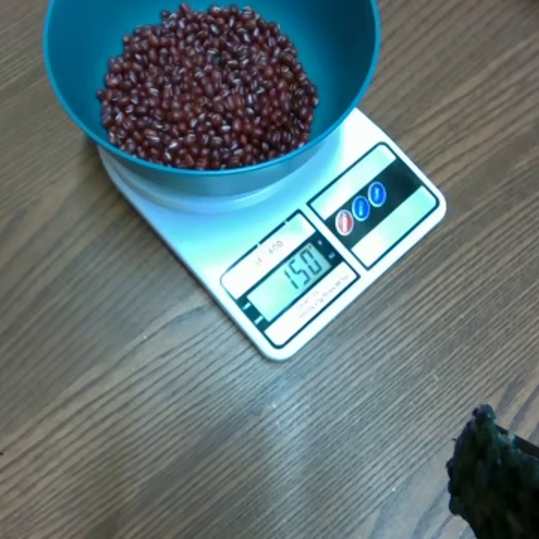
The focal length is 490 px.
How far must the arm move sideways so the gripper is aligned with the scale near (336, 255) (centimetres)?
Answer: 6.3 to the right
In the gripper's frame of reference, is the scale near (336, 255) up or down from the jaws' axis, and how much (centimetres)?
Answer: 4.9 down
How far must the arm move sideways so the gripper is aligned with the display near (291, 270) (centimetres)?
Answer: 3.5 to the right
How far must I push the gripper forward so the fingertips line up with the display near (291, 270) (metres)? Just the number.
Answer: 0.191
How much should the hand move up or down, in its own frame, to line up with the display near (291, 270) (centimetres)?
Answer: 5.5 down
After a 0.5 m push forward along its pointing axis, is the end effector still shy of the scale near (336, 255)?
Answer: No.
